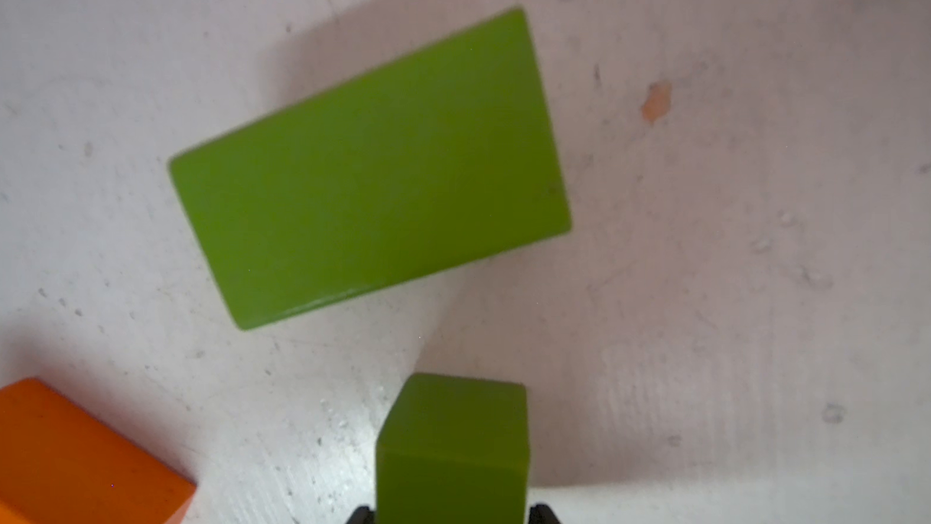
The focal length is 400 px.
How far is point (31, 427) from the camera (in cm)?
10.8
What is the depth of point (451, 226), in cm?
6.2
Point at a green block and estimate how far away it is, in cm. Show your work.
Location: (451, 439)
Edges: (375, 514), (524, 516)
Apparent size = √((524 - 375)² + (516 - 514)²) = 149 px
Physical size ≈ 2.9 cm
Distance = focal length × physical size / apparent size = 400 × 2.9 / 149 = 7.8 cm
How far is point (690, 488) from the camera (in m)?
0.101
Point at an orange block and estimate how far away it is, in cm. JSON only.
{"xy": [37, 488], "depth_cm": 10.0}
